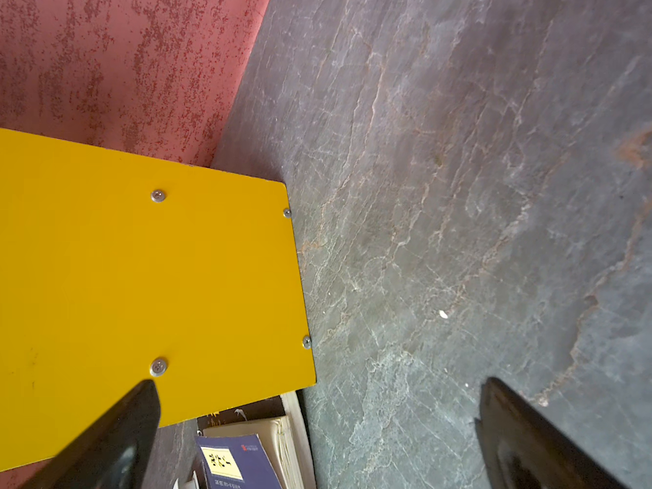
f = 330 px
Would shifting the gripper to the right, as the camera sees it, shrink its sideways misalignment with the navy book near (x=243, y=482)?
no
Which half of the photo should I crop off to keep the yellow label near (x=220, y=460), right or left?
right
